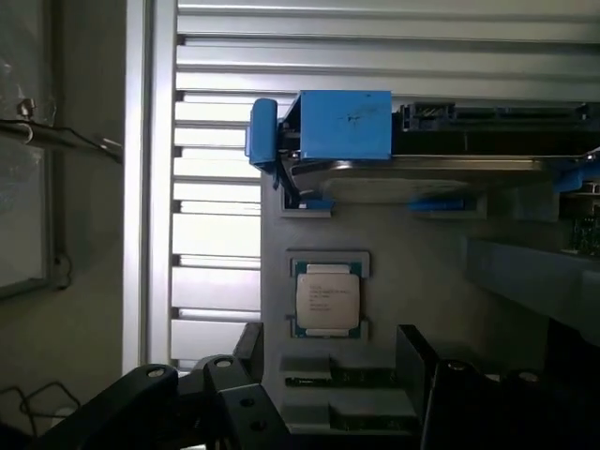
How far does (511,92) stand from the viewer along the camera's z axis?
0.844 feet

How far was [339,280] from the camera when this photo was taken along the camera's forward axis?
248mm

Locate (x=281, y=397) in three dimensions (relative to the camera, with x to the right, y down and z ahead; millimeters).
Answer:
(-12, 120, 263)

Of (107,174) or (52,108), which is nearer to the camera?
(52,108)

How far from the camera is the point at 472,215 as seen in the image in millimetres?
223

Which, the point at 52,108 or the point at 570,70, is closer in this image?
the point at 570,70

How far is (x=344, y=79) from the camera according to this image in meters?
0.261

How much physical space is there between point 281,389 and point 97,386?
1158mm

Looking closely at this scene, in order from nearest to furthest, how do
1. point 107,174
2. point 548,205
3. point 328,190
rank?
point 328,190, point 548,205, point 107,174

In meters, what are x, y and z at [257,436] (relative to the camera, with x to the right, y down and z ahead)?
(-0.008, 0.040, 0.071)

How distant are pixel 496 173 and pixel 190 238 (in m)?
0.210

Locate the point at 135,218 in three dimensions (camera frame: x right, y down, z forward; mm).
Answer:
(-120, -8, 269)

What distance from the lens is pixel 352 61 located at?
0.853ft

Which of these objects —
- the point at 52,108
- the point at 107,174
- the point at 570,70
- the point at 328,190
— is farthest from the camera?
the point at 107,174

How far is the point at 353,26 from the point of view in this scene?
25.9 centimetres

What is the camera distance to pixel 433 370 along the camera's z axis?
10.7cm

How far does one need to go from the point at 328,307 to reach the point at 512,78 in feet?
0.673

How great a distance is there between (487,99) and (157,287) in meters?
0.274

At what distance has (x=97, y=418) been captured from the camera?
0.252 feet

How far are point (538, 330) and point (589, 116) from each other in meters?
0.197

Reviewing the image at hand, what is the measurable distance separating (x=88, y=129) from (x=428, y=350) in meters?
1.188

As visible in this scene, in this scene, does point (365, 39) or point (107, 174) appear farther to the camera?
point (107, 174)

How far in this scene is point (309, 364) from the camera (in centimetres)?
25.4
